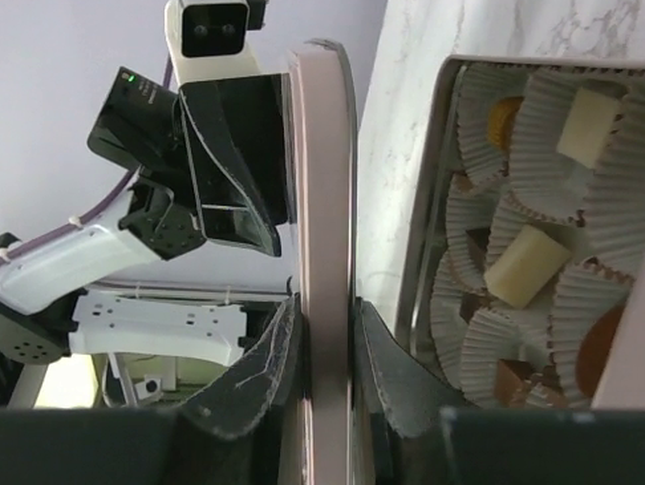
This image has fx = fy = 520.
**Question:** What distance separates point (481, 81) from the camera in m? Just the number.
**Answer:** 0.268

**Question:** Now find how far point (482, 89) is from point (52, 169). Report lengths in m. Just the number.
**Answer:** 0.762

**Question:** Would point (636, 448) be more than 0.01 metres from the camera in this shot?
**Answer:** Yes.

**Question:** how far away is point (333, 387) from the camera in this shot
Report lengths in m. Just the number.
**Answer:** 0.125

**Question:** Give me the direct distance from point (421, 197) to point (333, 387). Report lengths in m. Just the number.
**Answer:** 0.195

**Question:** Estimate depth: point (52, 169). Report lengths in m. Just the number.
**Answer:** 0.832

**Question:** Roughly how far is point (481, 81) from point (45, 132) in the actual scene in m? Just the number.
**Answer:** 0.725

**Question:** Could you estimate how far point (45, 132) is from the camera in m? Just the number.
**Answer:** 0.787

